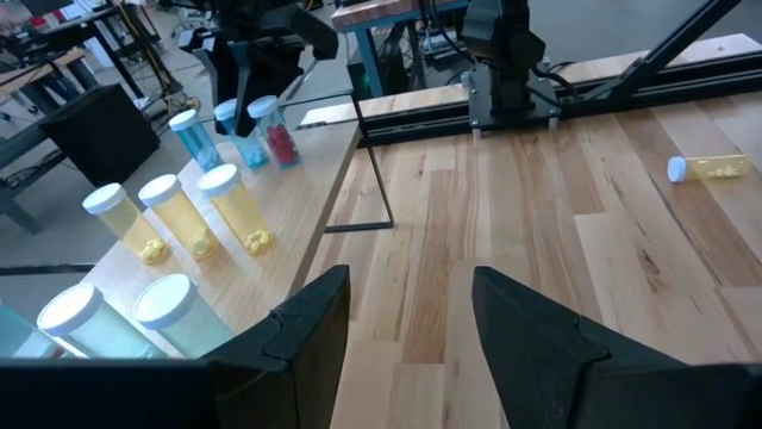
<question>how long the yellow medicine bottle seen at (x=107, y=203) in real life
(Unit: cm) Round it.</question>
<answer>That's around 7 centimeters.</answer>
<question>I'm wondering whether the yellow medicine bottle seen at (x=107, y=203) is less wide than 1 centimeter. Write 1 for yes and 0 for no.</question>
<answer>0</answer>
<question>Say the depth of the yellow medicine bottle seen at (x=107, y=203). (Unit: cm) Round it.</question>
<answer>Looks like 27 centimeters.</answer>
